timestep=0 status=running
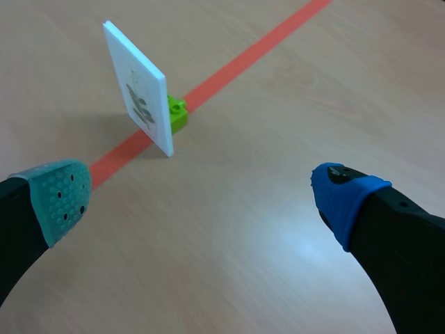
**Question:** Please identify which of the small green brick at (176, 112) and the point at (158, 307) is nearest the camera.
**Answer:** point at (158, 307)

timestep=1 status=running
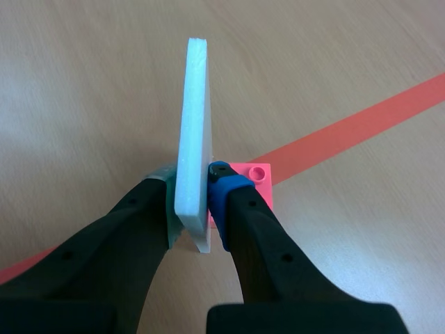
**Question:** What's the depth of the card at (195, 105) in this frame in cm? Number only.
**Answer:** 8.5

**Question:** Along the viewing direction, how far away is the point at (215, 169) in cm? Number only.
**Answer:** 11.0

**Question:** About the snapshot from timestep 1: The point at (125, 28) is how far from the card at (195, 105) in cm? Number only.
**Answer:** 17.2

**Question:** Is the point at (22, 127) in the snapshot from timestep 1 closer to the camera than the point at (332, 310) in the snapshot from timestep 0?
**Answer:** Yes

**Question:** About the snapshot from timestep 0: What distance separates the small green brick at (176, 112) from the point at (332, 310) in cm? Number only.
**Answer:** 22.6

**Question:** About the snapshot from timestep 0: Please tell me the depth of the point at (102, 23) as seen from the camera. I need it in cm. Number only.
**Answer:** 32.4

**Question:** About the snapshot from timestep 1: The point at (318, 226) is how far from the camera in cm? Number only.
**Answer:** 17.8

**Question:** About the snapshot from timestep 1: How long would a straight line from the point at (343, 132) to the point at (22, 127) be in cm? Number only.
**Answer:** 22.4

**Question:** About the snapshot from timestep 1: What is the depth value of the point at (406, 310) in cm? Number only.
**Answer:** 16.7

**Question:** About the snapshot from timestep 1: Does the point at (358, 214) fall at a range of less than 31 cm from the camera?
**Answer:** Yes

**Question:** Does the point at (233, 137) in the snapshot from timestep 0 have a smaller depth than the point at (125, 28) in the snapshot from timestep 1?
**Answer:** No

